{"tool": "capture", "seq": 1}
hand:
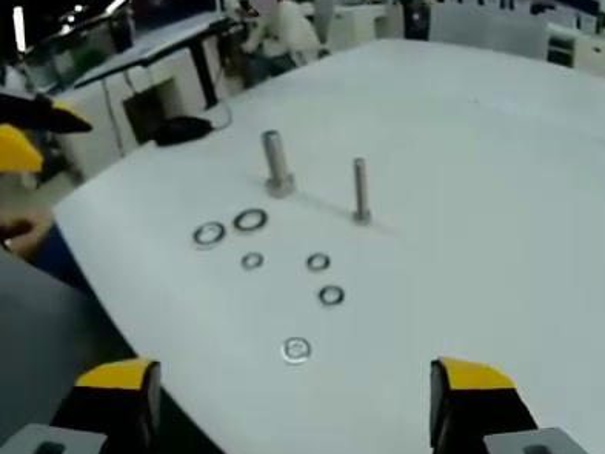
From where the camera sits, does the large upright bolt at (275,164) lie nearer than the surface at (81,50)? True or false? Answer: True
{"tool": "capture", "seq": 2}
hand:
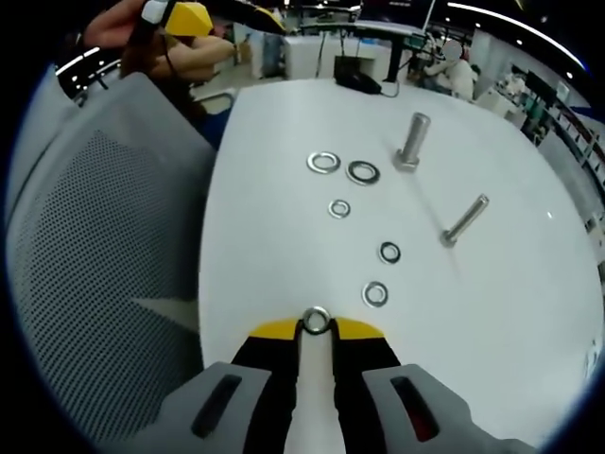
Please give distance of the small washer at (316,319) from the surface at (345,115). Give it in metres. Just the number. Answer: 0.286
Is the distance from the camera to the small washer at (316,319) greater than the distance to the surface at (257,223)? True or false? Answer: False
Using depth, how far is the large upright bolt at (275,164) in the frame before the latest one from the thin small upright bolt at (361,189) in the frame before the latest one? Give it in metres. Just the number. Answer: 0.100
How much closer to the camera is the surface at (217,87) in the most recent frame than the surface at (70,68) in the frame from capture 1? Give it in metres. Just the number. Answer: 0.597
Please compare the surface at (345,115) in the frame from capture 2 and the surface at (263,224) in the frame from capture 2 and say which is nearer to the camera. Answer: surface at (263,224) in the frame from capture 2
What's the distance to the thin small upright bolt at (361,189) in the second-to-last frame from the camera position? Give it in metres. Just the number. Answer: 0.278
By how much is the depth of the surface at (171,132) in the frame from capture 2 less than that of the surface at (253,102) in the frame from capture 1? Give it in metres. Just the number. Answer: 0.454
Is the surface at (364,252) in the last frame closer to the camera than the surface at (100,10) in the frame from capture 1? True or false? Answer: True
